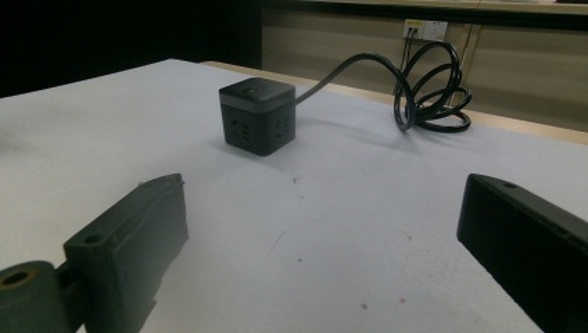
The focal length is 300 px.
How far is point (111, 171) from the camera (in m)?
0.276
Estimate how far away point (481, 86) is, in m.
1.303
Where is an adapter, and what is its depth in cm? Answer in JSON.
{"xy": [258, 100], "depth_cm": 27.0}
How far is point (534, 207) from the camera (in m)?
0.066
